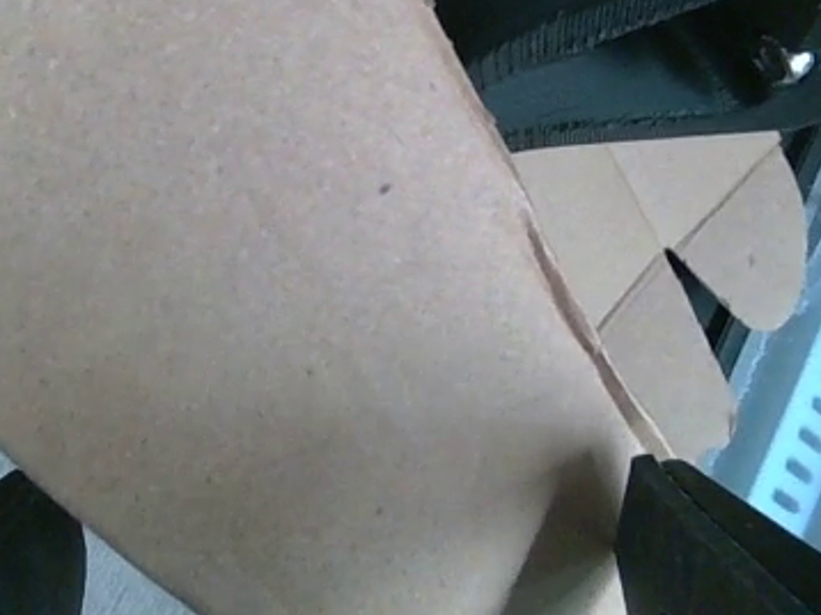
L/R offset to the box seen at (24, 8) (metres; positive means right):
-0.023
